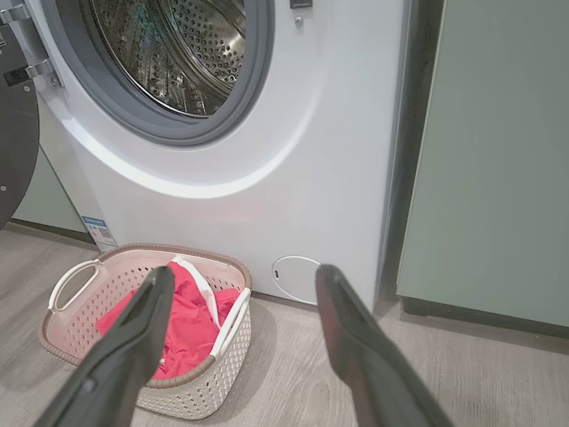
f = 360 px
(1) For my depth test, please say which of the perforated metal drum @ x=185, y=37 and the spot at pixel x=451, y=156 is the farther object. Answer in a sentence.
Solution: Of the perforated metal drum @ x=185, y=37 and the spot at pixel x=451, y=156, the one farther from the camera is the perforated metal drum @ x=185, y=37.
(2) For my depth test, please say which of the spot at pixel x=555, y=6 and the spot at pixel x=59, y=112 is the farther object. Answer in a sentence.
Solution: Of the spot at pixel x=555, y=6 and the spot at pixel x=59, y=112, the one farther from the camera is the spot at pixel x=59, y=112.
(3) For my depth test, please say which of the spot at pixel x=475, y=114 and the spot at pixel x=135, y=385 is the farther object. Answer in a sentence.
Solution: Of the spot at pixel x=475, y=114 and the spot at pixel x=135, y=385, the one farther from the camera is the spot at pixel x=475, y=114.
